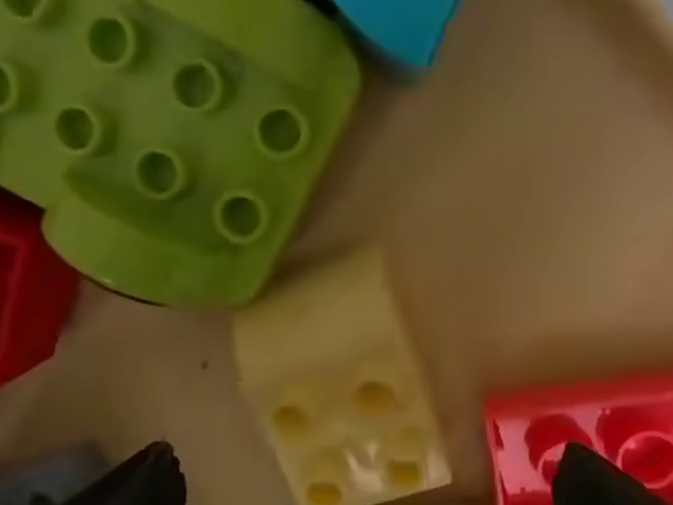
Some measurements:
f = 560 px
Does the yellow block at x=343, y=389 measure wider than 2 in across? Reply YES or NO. NO.
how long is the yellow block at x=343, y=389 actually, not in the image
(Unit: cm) I'd say 5 cm.
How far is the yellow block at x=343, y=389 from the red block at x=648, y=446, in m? About 0.06 m apart.
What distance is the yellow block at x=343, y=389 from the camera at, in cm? Approximately 11 cm.
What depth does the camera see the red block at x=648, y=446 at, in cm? The depth is 11 cm.
